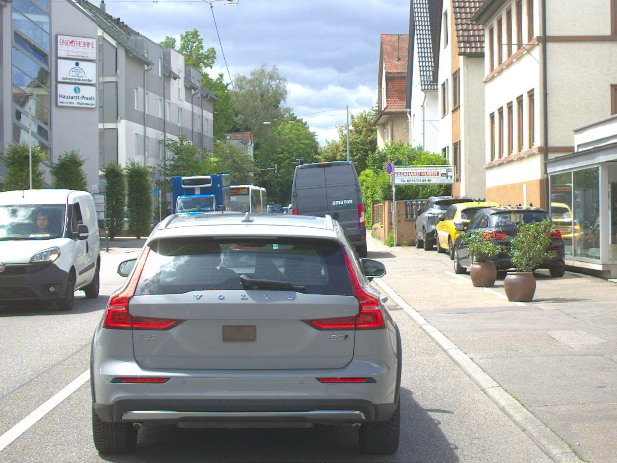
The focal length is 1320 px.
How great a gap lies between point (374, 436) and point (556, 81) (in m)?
27.7

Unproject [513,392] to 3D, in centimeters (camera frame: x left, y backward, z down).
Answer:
(-169, -1090, 132)

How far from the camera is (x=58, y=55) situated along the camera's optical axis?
5874 centimetres

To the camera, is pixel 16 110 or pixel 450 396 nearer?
pixel 450 396

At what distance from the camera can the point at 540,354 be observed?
44.7ft

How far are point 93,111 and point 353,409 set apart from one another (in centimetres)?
5396

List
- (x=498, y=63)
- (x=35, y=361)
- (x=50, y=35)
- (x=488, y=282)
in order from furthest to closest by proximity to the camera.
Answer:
(x=50, y=35) > (x=498, y=63) > (x=488, y=282) > (x=35, y=361)

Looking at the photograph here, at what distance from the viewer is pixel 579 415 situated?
31.6 feet

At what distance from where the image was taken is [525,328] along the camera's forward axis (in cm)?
1631

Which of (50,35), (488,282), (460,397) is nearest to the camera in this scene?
(460,397)

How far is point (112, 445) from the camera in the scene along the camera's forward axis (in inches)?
306

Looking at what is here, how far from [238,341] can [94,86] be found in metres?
53.7

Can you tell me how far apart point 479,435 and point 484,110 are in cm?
4211

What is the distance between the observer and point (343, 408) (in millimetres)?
7093

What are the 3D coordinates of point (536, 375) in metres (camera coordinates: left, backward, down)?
(-2.05, -11.84, 1.29)

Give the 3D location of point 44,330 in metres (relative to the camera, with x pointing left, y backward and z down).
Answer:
(3.31, -16.59, 1.23)

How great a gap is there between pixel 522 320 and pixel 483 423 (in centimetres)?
825

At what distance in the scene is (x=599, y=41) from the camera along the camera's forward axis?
113 feet

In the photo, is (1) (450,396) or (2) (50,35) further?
(2) (50,35)

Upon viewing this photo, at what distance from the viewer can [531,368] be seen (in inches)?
486

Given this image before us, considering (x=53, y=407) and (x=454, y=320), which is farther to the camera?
(x=454, y=320)

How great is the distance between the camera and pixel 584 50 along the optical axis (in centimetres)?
3444

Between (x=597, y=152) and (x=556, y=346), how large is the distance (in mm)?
15587
